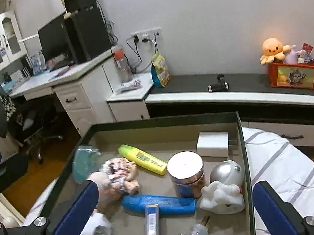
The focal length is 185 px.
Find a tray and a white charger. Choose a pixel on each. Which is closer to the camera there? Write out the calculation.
Tray: at (250, 212), depth ~ 16.4 cm
White charger: at (213, 143), depth ~ 28.0 cm
Comparison: 16.4 < 28.0
Closer to the camera: tray
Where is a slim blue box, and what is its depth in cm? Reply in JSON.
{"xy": [151, 230], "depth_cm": 18.8}
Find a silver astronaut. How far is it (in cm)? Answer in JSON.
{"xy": [224, 188], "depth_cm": 18.6}
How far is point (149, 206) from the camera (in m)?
0.213
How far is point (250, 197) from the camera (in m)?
0.174
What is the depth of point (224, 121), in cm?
29.0
